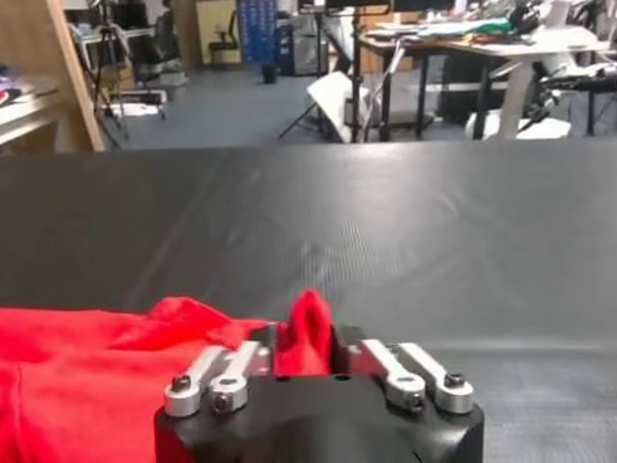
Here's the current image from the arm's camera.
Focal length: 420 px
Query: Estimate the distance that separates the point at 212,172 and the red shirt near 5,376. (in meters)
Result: About 0.301m
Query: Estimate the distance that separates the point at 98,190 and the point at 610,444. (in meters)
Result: About 0.447m
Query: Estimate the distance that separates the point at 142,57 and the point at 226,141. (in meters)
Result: About 2.963m
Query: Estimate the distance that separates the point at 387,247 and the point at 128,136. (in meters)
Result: About 3.715m
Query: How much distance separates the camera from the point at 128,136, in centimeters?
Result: About 354.1cm
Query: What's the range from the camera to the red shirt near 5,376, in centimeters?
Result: About 19.1cm
